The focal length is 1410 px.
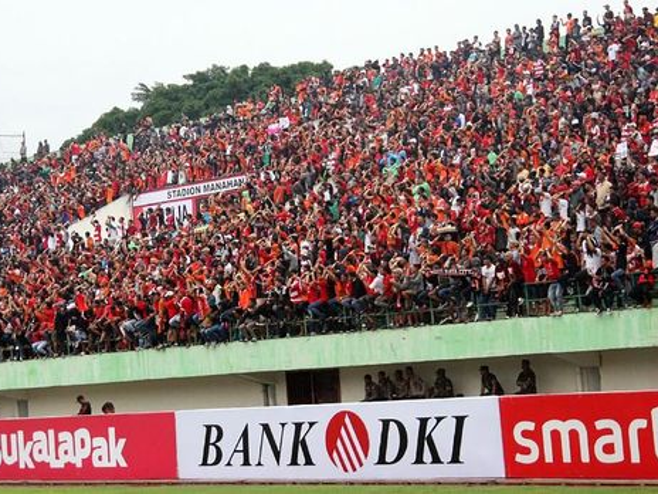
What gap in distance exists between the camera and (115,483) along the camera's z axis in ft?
85.7

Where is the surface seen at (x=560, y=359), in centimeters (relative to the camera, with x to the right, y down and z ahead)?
(432, 210, 2634)

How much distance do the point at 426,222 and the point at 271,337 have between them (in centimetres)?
462

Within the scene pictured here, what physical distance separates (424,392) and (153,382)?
29.3 ft

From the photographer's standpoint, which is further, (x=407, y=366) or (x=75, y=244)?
(x=75, y=244)

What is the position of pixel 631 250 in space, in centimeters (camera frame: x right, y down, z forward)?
(483, 6, 2260)

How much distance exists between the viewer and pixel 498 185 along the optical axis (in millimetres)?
28531

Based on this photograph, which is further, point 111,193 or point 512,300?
point 111,193

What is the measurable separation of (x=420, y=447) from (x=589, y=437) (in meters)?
3.04

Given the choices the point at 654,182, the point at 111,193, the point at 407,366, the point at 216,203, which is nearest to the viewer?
the point at 654,182

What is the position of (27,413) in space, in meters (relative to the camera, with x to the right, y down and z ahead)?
(-8.25, 4.56, 38.49)

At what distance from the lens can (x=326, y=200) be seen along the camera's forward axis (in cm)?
3260

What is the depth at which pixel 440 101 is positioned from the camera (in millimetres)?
35678

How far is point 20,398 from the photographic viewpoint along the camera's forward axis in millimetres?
38331

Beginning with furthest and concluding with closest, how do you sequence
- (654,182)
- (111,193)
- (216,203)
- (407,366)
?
1. (111,193)
2. (216,203)
3. (407,366)
4. (654,182)

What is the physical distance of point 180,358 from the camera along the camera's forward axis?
105ft

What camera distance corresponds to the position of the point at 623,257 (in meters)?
22.9

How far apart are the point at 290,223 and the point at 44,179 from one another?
69.3 ft

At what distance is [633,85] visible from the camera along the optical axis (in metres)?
29.4

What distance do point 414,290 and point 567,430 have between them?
6.72 meters

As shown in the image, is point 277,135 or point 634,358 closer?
point 634,358

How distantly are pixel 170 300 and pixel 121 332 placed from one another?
2572 millimetres

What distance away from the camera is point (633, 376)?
82.2 feet
